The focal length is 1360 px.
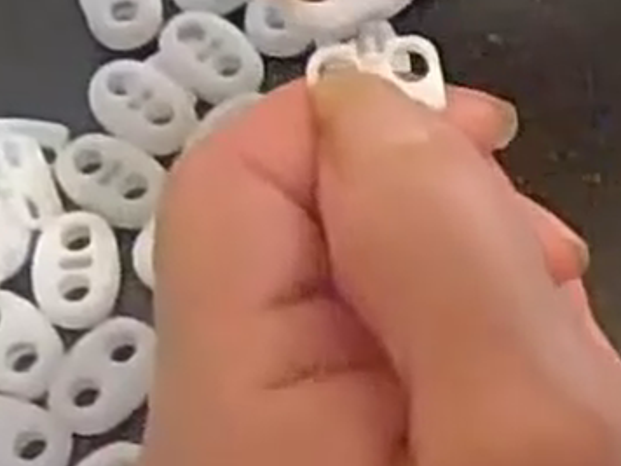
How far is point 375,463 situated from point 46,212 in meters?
0.118

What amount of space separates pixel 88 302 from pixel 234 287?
8.2 cm

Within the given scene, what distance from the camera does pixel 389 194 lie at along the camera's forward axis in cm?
16.0

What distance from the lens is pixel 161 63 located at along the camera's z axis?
26.9 cm

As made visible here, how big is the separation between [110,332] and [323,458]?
3.69 inches

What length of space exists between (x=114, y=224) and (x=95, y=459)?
47 millimetres

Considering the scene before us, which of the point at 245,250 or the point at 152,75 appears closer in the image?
the point at 245,250

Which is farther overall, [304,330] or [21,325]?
[21,325]

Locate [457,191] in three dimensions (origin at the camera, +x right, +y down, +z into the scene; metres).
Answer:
(0.018, -0.005, 0.162)

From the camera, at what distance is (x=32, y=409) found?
0.237 m

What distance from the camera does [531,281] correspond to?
0.158 meters

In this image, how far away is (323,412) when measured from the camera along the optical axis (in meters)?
0.158

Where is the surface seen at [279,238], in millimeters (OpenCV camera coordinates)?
(-4, 1, 172)

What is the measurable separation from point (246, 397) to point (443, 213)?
0.103 ft

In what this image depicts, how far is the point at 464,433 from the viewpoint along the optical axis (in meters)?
0.150

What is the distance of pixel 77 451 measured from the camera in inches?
9.21

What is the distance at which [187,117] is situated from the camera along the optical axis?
0.866 feet

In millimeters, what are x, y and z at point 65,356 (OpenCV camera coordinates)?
(-43, 22, 241)

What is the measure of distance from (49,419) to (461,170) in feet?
0.336

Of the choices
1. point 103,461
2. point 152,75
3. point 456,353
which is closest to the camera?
point 456,353

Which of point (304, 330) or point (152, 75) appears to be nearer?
point (304, 330)

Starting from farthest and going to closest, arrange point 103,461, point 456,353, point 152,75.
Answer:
point 152,75, point 103,461, point 456,353

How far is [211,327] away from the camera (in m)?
0.166
